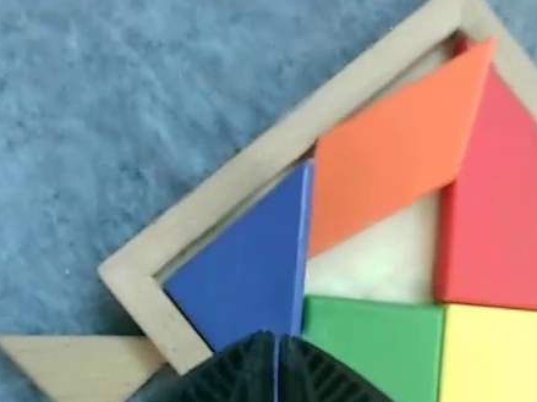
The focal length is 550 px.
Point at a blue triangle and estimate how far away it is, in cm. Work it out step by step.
Location: (251, 270)
Opposite edges: (233, 220), (303, 304)
Size in the image = √((303 − 233)² + (304 − 220)²) = 109 px
Physical size ≈ 2.7 cm
Distance = focal length × physical size / size in the image = 550 × 2.7 / 109 = 13.6 cm
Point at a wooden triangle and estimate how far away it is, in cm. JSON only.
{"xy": [82, 372], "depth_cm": 14.1}
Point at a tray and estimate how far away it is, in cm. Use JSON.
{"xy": [269, 139], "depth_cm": 14.0}
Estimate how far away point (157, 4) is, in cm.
14.9
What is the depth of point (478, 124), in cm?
14.6
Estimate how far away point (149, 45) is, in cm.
14.9
